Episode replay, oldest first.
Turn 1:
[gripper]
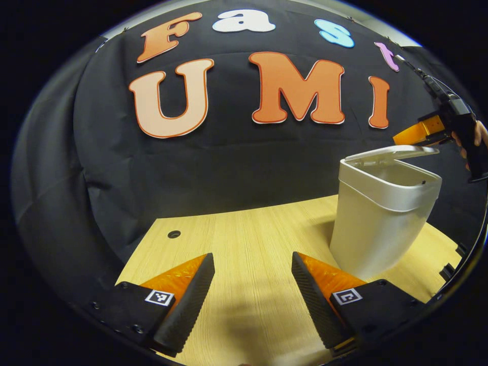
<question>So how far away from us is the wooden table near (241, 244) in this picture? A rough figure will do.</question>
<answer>19 inches</answer>
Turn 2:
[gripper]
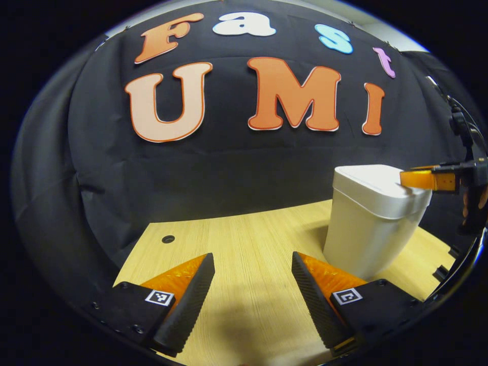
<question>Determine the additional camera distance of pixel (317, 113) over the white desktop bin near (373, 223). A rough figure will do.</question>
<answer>10 inches</answer>
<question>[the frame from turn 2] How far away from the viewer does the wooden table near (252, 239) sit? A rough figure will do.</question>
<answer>20 inches</answer>
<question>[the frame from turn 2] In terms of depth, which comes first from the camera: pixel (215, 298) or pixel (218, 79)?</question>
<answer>pixel (215, 298)</answer>
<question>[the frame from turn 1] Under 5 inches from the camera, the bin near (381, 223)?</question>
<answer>nope</answer>
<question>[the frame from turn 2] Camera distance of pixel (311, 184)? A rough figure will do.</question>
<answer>23 inches</answer>
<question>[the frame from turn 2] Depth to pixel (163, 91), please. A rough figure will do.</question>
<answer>15 inches</answer>
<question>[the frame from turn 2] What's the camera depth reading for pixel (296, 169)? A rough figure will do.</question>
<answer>22 inches</answer>
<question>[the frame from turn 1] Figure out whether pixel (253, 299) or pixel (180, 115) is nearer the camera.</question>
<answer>pixel (253, 299)</answer>
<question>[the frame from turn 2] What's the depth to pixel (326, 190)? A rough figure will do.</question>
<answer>24 inches</answer>
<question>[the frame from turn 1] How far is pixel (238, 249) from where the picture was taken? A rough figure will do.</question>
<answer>18 inches</answer>
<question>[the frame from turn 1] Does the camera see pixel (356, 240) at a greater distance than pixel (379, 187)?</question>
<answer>yep</answer>
